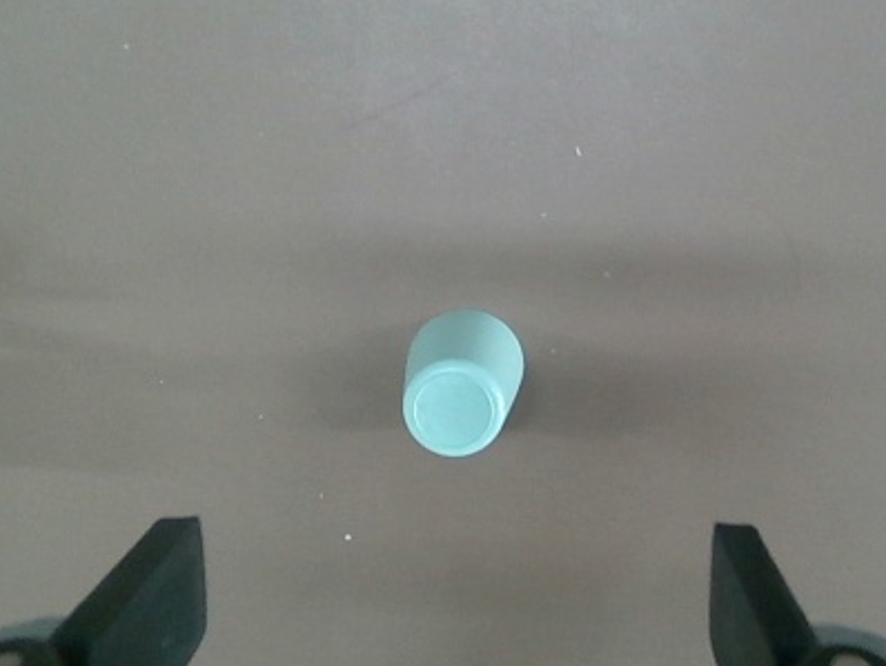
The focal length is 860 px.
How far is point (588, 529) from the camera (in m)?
0.57
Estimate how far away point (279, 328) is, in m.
0.56
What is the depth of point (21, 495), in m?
0.57
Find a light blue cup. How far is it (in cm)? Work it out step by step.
Location: (466, 355)
Edge pixels: (407, 365), (513, 400)
Apparent size = sqrt((513 - 407)^2 + (400 - 365)^2) = 112 px
True size: about 6.3 cm
Depth = focal length * true size / apparent size = 860 * 6.3 / 112 = 48.4 cm
